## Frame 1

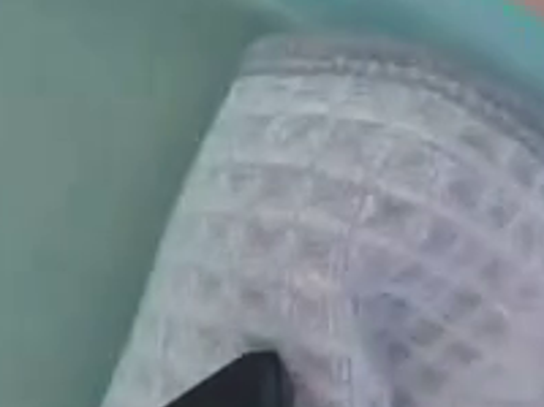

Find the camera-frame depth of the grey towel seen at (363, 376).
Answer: Approximately 105 mm.
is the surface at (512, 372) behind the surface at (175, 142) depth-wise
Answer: Nope.
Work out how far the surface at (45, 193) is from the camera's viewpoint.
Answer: Approximately 145 mm.
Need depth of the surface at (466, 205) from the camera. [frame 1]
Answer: Approximately 106 mm.
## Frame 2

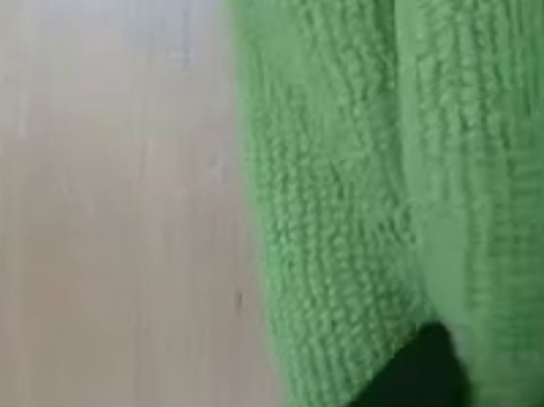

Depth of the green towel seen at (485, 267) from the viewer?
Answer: Approximately 97 mm.
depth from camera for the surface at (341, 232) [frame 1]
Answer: Approximately 106 mm.
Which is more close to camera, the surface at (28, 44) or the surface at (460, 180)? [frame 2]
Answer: The surface at (460, 180).
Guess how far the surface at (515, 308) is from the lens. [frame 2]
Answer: Approximately 95 mm.
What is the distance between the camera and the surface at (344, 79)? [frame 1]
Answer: Approximately 115 mm.
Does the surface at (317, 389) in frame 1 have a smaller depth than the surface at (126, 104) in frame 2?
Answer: Yep.
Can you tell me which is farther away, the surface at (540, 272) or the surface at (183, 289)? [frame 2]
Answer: The surface at (183, 289).
